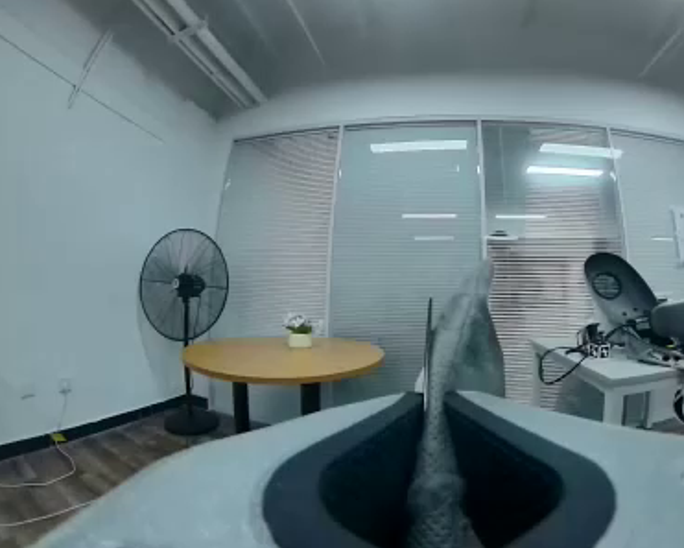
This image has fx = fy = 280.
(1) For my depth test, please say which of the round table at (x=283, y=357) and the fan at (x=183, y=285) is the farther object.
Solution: the fan
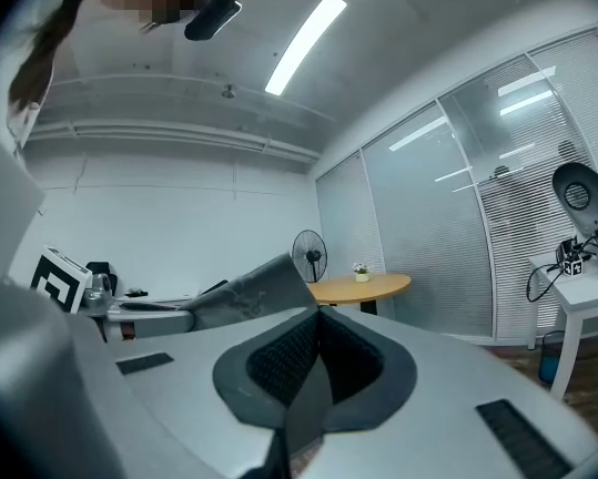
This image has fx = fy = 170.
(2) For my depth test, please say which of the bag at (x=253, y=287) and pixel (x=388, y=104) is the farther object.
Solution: pixel (x=388, y=104)
